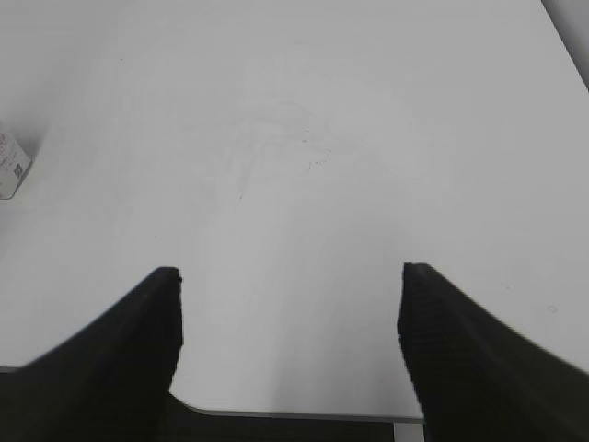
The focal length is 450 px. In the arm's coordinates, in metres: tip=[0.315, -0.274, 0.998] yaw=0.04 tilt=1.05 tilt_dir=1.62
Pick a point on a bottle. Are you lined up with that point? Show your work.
Bottle: pixel (11, 163)
Spot straight below the gripper: below the picture
Offset right in the picture ~ -0.264 m
Offset up in the picture ~ 0.240 m
Picture right, in the arm's axes = (cos(yaw), sin(yaw)) = (cos(0.04), sin(0.04)) = (0.999, 0.040)
Picture up, in the arm's axes = (-sin(yaw), cos(yaw)) = (-0.040, 0.999)
Move = offset right * picture right + offset up * picture up = -0.264 * (0.999, 0.040) + 0.240 * (-0.040, 0.999) = (-0.273, 0.229) m
Target = tip + move = (0.315, -0.274) + (-0.273, 0.229) = (0.042, -0.045) m
Distance to move = sqrt((-0.273)**2 + 0.229**2) = 0.356 m
Lined up (within 0.02 m)? 0.356 >= 0.02, so no
